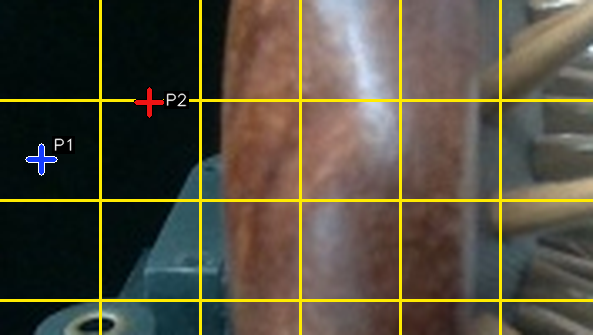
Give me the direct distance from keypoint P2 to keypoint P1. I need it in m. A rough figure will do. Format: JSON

{"value_m": 0.19}

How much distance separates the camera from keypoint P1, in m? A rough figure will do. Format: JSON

{"value_m": 1.17}

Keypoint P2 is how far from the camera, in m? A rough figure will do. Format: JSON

{"value_m": 1.24}

